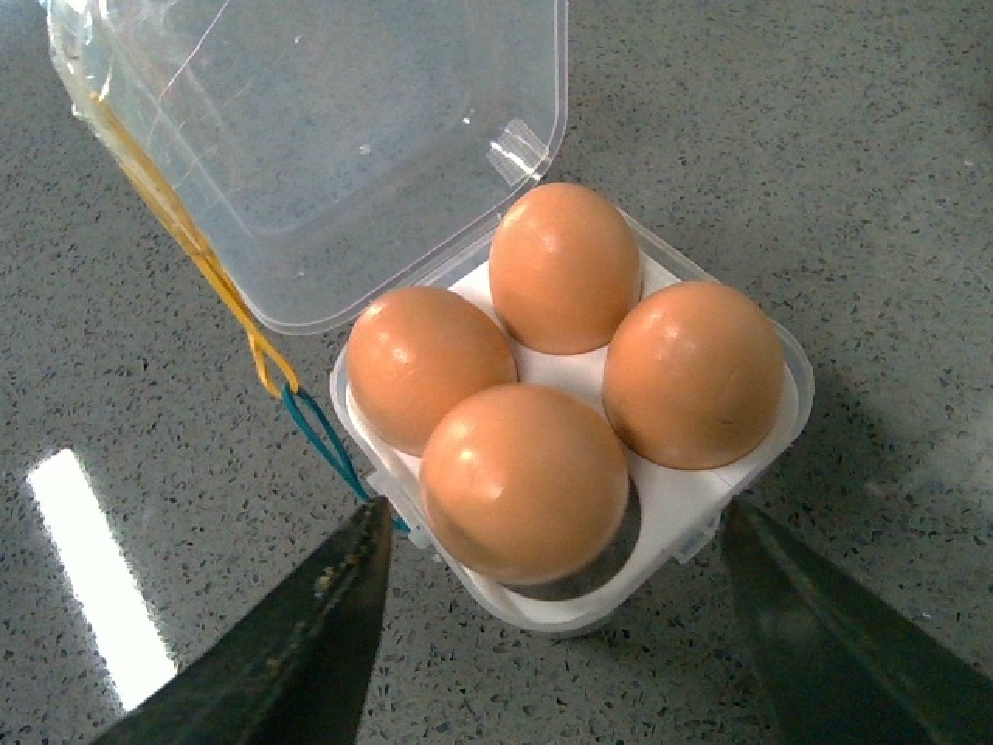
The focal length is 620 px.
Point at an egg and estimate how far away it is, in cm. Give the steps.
Location: (694, 357)
Opposite edges: (686, 467), (700, 281)
Apparent span = √((700 − 686)² + (467 − 281)²) = 187 px
Real span ≈ 4.3 cm
Distance from the camera = focal length × real span ÷ apparent span = 620 × 4.3 ÷ 187 = 14.3 cm
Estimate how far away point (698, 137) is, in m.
0.251
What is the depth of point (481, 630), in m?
0.169
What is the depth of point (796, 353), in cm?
15.0
